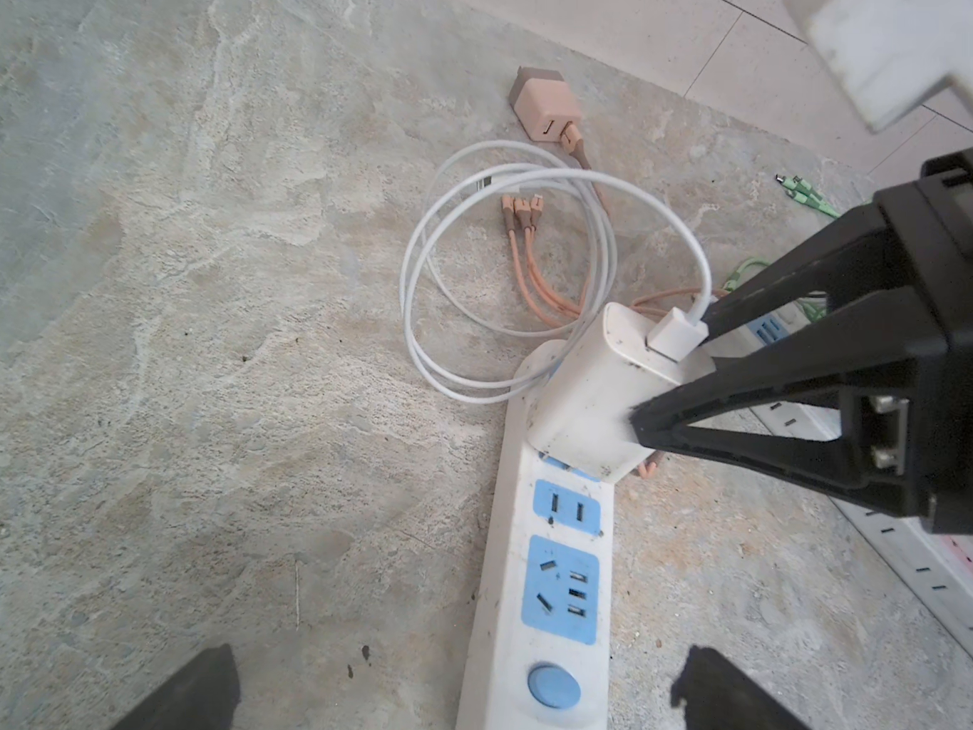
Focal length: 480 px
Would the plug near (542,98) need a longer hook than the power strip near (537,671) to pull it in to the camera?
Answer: yes
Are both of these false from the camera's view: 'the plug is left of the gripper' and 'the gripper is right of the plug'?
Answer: yes
